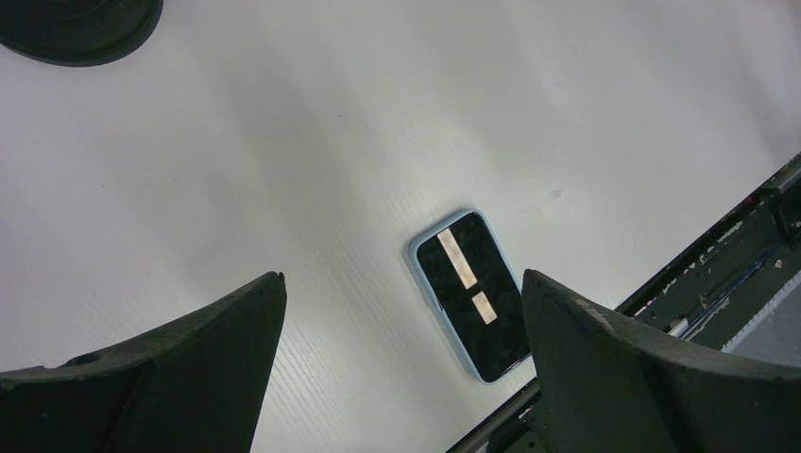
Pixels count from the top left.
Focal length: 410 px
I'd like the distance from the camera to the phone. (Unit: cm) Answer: Approx. 34.6 cm.
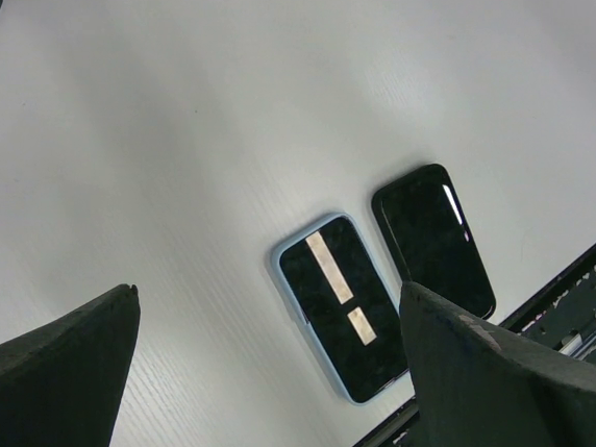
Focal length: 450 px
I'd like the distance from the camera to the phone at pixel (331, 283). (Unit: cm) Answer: Approx. 35.2 cm.
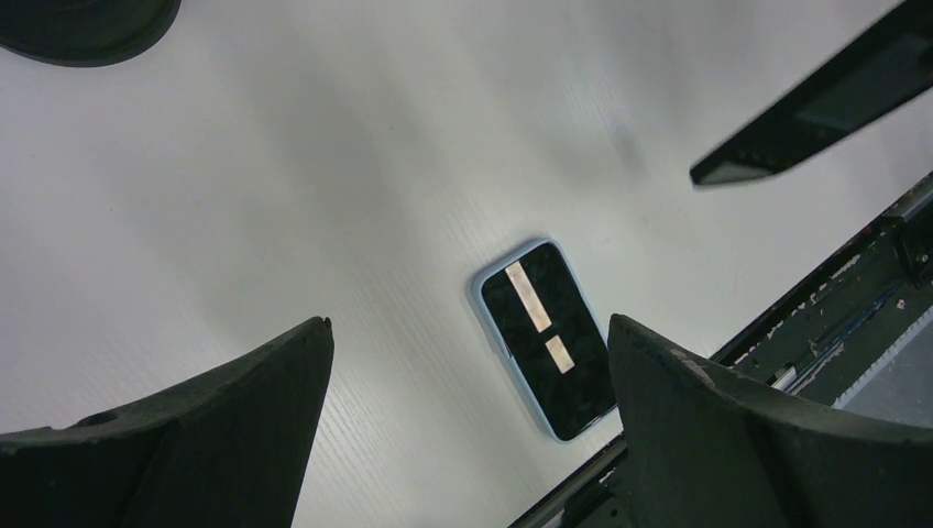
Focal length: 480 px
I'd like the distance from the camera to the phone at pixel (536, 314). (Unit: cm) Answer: Approx. 34.7 cm.
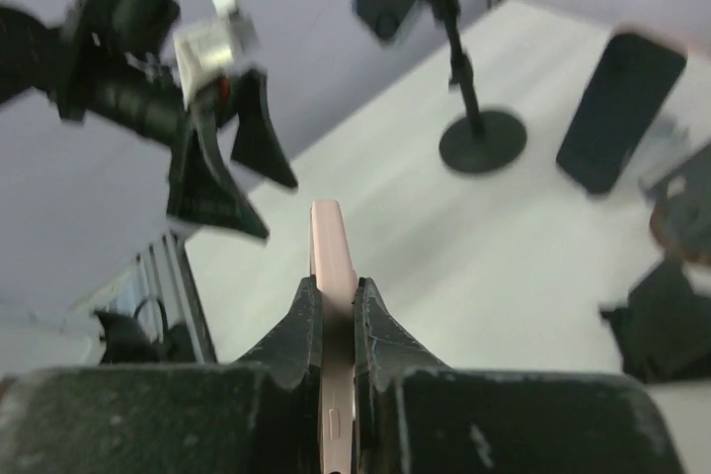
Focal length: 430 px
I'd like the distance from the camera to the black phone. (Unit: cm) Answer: Approx. 36.2 cm.
